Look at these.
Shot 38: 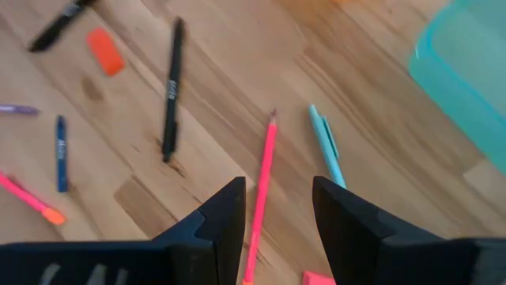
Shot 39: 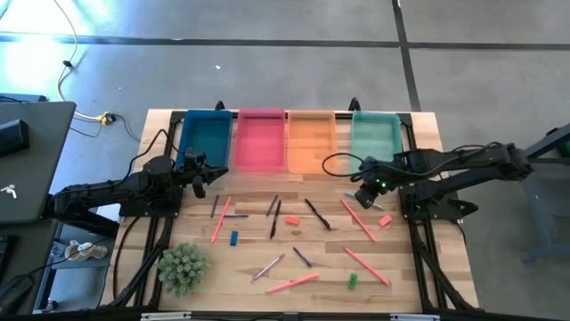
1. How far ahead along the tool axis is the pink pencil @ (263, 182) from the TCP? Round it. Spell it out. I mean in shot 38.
Twelve centimetres.
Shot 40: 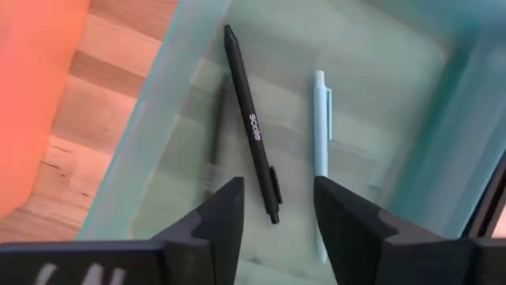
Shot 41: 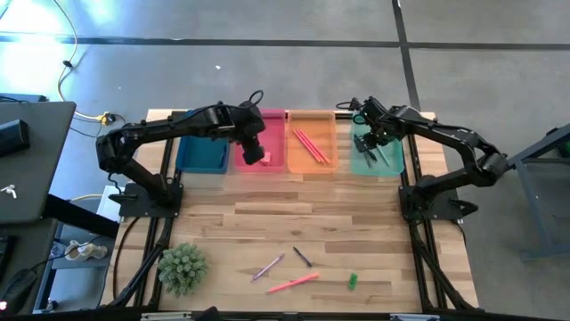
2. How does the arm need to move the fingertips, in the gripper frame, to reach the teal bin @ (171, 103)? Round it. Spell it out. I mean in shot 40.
Seven centimetres to the left, two centimetres up, nine centimetres forward.
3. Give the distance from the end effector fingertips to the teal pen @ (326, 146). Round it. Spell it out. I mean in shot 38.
Thirteen centimetres.
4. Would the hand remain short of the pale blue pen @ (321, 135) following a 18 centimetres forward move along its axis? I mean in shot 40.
No.
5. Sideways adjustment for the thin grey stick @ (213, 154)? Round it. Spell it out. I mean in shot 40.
Four centimetres to the left.
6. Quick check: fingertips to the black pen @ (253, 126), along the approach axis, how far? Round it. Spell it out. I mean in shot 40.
Eight centimetres.
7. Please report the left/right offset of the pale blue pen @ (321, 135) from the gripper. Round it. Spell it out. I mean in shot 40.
Four centimetres to the right.
